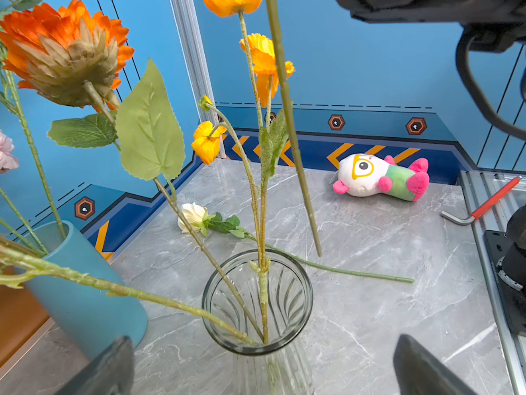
### Fill the blank with left or right so the sentence is incorrect for the camera view: 'The gripper is not to the ___ of the blue cylindrical vase.'
Right.

### Nudging the blue cylindrical vase so it sits nearer the image's vertical centre line means moving it which way, right or left?
Right.

